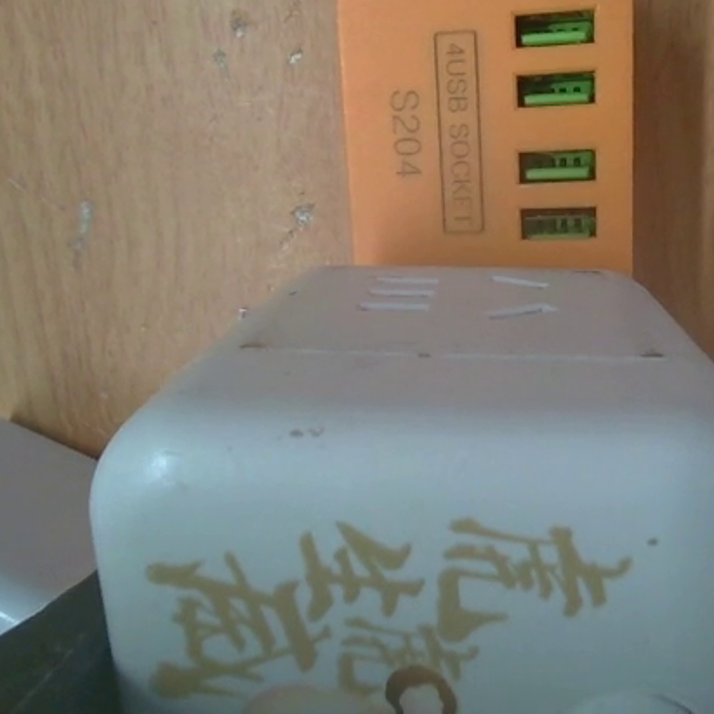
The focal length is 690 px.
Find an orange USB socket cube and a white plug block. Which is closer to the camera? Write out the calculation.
Orange USB socket cube: pixel (490, 87), depth: about 11.1 cm
White plug block: pixel (482, 489), depth: about 5.3 cm
Compare the depths: 5.3 < 11.1
Closer to the camera: white plug block
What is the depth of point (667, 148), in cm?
13.8
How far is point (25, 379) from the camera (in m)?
0.172
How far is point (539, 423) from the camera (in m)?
0.055
